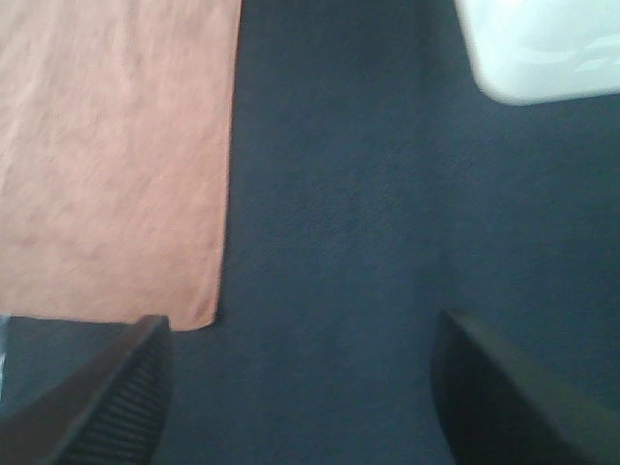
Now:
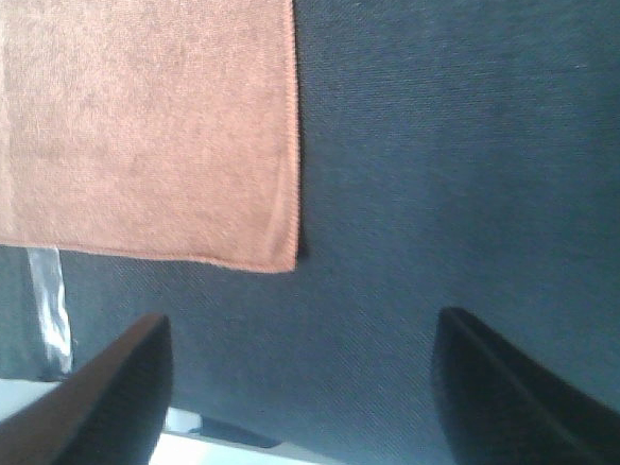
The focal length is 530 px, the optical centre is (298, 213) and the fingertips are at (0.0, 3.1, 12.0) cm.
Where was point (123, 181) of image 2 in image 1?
[82, 264]
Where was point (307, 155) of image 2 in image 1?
[229, 248]
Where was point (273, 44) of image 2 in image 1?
[213, 178]
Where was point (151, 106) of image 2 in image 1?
[116, 214]
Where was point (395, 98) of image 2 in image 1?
[288, 216]
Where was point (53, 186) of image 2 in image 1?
[20, 267]
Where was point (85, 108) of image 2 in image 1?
[63, 212]
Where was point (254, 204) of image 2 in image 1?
[185, 283]
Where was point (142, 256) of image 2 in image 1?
[87, 320]
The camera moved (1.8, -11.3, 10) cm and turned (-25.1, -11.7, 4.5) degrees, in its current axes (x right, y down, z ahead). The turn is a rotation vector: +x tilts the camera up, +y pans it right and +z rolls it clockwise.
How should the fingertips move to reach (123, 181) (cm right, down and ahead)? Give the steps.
Match in image 1: (82, 264)
Lens distortion: small
Without the rotation = (82, 264) rotated by (25.1, 11.7, -4.5) degrees = (189, 41)
Shift in y = 41 − 181 = -140 px
Pixels from centre = 41 − 213 = -172 px
Depth = (focal length × move down − pixels from centre × move ahead) / shift = (530 × (-11.3) − (-172) × 10) / (-140) = (-5989 − (-1720)) / (-140) = -4269 / (-140) = 30.5 cm
Right of the camera = (x − centre x) × depth / focal length = (123 − 298) × 30.5 / 530 = -10.1 cm
Down from the camera = (y − centre y) × depth / focal length = (181 − 213) × 30.5 / 530 = -1.8 cm
From the fingertips = (right, down, depth) − fingertips = (-10.1, -1.8, 30.5) − (0.0, 3.1, 12.0) = (-10.1, -4.9, 18.5) cm
Between the fingers? no
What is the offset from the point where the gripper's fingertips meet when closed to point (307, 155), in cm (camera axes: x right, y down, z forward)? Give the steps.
Match in image 1: (229, 248)
Lens distortion: small
Without the rotation = (229, 248) rotated by (25.1, 11.7, -4.5) degrees = (332, 7)
Shift in y = 7 − 155 = -148 px
Pixels from centre = 7 − 213 = -206 px
Depth = (focal length × move down − pixels from centre × move ahead) / shift = (530 × (-11.3) − (-206) × 10) / (-148) = (-5989 − (-2060)) / (-148) = -3929 / (-148) = 26.5 cm
Right of the camera = (x − centre x) × depth / focal length = (307 − 298) × 26.5 / 530 = 0.5 cm
Down from the camera = (y − centre y) × depth / focal length = (155 − 213) × 26.5 / 530 = -2.9 cm
From the fingertips = (right, down, depth) − fingertips = (0.5, -2.9, 26.5) − (0.0, 3.1, 12.0) = (0.5, -6.0, 14.5) cm
Between the fingers? no
